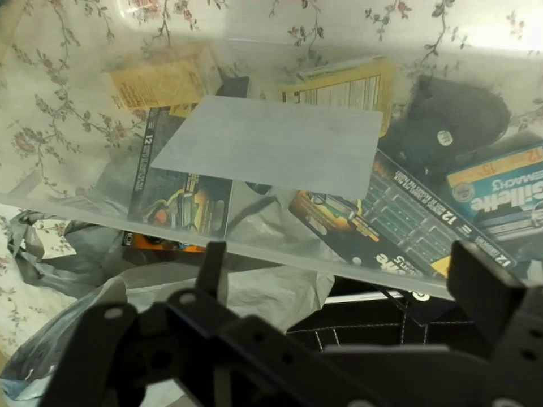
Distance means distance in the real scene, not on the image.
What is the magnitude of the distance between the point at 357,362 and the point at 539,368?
1.36 inches

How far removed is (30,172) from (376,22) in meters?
0.573

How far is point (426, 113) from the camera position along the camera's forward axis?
0.416 meters

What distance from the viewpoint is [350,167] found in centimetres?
27.9

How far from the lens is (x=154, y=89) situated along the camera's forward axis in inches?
19.18

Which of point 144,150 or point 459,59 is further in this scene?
point 144,150

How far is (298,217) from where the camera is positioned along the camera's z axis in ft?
1.610

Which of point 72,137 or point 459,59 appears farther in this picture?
point 72,137

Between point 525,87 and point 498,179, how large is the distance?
0.087 m

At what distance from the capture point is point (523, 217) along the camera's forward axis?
1.298ft

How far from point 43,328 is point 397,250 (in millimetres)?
359

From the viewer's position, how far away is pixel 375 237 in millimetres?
450

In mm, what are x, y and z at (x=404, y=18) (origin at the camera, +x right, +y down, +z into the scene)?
(122, -171, 386)

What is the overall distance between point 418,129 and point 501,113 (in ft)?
0.244

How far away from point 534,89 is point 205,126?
30.0cm

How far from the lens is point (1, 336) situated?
37.43 inches

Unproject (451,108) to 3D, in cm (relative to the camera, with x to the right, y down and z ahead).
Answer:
(17.5, -9.2, 40.8)

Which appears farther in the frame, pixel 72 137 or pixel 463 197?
pixel 72 137

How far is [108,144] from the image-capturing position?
1.867 feet

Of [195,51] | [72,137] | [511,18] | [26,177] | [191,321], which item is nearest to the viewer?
[191,321]

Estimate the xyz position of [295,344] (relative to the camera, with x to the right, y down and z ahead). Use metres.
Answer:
(0.005, 0.030, 0.089)

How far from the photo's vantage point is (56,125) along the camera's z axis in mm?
597

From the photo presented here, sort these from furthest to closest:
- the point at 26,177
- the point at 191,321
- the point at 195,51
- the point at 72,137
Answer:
the point at 26,177, the point at 72,137, the point at 195,51, the point at 191,321
